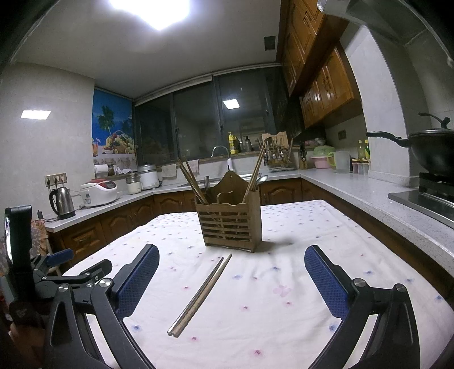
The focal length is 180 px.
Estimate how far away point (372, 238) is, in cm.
28.5
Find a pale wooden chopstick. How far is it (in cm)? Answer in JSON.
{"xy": [177, 331], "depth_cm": 17.3}
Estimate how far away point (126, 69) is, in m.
1.370
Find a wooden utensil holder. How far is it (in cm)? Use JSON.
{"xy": [226, 224], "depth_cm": 39.9}
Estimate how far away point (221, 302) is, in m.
0.231
